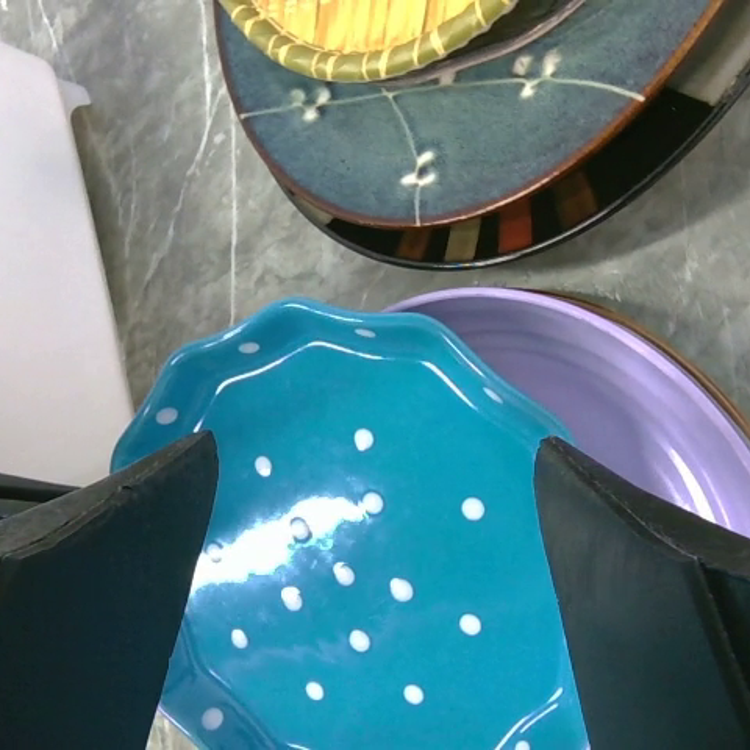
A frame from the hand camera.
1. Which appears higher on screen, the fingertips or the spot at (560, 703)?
The fingertips.
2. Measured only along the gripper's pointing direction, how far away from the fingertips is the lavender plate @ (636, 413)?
About 3 cm.
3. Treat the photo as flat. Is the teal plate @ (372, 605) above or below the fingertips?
Below.
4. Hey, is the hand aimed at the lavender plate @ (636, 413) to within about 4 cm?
Nope.
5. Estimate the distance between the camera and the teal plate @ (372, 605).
About 23 cm.
